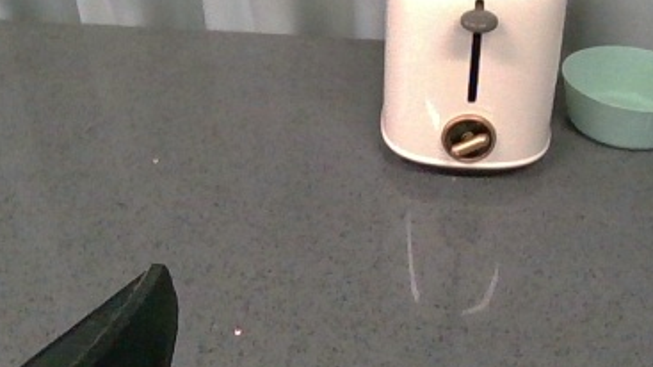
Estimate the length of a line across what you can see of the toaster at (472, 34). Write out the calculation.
Physical size ≈ 12.4 cm
Edges: (387, 30), (561, 39)
Size in pixels = √((561 - 387)² + (39 - 30)²) = 174 px
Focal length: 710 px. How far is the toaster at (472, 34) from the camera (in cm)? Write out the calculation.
Depth = focal length × physical size / size in pixels = 710 × 12.4 / 174 = 50.6 cm
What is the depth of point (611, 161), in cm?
58.1
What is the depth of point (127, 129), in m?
0.62
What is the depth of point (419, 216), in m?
0.52
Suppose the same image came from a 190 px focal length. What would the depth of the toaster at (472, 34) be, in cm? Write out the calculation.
Depth = focal length × physical size / size in pixels = 190 × 12.4 / 174 = 13.5 cm
